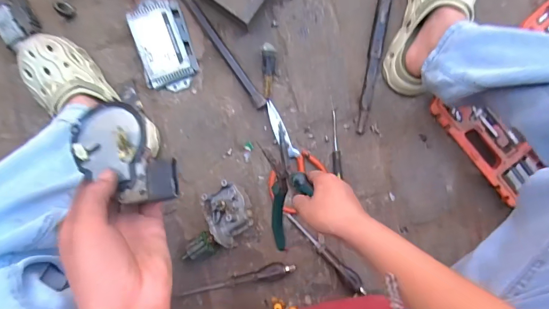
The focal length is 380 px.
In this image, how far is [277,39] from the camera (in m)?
0.672

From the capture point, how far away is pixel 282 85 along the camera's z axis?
0.681 m

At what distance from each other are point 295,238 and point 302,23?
0.385 metres

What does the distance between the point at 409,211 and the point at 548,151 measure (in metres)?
0.319

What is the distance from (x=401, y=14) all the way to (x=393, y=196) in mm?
325

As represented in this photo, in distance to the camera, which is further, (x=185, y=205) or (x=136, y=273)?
(x=185, y=205)

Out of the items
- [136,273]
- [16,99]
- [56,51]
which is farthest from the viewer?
[16,99]

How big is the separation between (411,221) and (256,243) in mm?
285

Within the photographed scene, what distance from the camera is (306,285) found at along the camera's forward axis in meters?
0.697

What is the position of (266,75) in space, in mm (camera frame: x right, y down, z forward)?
(-14, -138, 669)

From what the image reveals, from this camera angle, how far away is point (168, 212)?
686mm

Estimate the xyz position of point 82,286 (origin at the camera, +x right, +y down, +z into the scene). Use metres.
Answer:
(-0.126, 0.087, 0.251)

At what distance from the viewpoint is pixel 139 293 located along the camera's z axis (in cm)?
26.3

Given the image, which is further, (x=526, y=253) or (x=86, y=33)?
(x=86, y=33)

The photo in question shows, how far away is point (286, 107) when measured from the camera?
0.685m

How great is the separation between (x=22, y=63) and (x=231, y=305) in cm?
53.4

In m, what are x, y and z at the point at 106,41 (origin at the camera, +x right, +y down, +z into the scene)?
(-0.296, -0.198, 0.672)

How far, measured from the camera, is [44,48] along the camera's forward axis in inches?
23.57

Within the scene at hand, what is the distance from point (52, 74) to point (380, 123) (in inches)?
21.62

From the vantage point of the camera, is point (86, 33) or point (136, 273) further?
point (86, 33)

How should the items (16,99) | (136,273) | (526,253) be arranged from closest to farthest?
(136,273) → (526,253) → (16,99)

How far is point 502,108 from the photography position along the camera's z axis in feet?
1.571

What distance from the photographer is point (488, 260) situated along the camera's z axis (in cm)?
37.4
